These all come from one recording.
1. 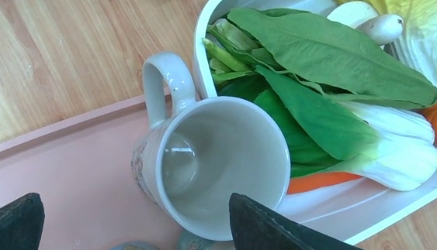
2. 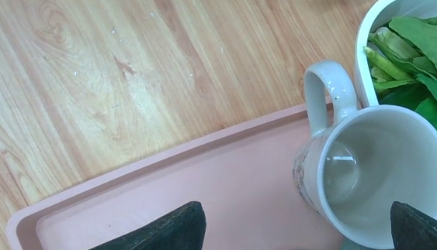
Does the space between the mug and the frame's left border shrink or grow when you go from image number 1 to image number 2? grow
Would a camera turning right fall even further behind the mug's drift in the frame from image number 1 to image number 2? no
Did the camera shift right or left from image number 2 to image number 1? right
